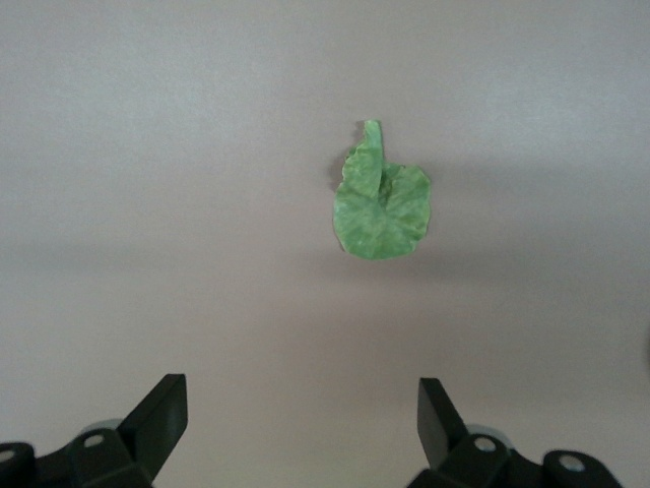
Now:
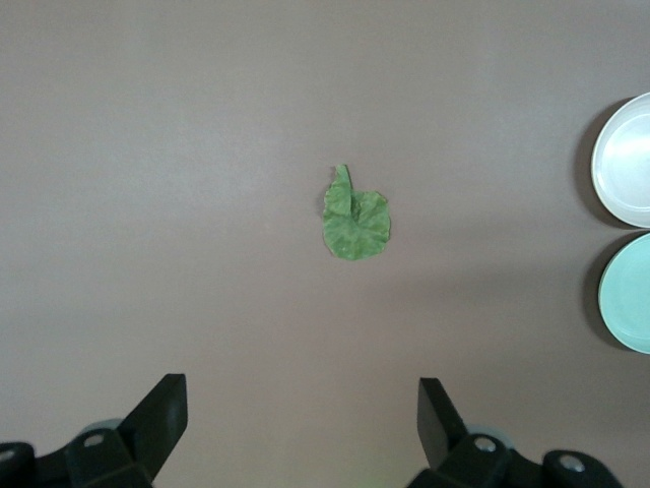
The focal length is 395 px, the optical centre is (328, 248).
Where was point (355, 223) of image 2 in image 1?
[382, 209]
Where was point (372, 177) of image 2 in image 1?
[414, 145]
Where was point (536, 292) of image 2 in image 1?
[598, 322]
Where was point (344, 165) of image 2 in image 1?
[377, 121]
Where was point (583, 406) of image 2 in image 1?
[619, 456]
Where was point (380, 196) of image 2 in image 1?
[423, 175]
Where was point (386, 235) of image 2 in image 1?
[422, 231]
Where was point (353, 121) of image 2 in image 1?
[401, 55]
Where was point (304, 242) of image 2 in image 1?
[304, 227]
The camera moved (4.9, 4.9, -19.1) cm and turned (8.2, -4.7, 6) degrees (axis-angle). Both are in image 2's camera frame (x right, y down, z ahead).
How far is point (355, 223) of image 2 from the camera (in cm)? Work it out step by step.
Same point in image 1: (382, 209)
Lens distortion: small
Without the rotation = (382, 209) rotated by (-8.2, 4.7, -6) degrees = (414, 258)
Shift in x = 414 − 355 = 59 px
Pixels from centre = 414 − 328 = 86 px
Depth = (focal length × move right − pixels from centre × move ahead) / shift = (395 × 4.9 − 86 × (-19.1)) / 59 = (1935.5 − (-1642.6)) / 59 = 3578.1 / 59 = 60.6 cm
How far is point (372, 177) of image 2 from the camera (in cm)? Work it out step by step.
Same point in image 1: (414, 145)
Lens distortion: small
Without the rotation = (414, 145) rotated by (-8.2, 4.7, -6) degrees = (437, 192)
Shift in x = 437 − 372 = 65 px
Pixels from centre = 437 − 328 = 109 px
Depth = (focal length × move right − pixels from centre × move ahead) / shift = (395 × 4.9 − 109 × (-19.1)) / 65 = (1935.5 − (-2081.9)) / 65 = 4017.4 / 65 = 61.8 cm
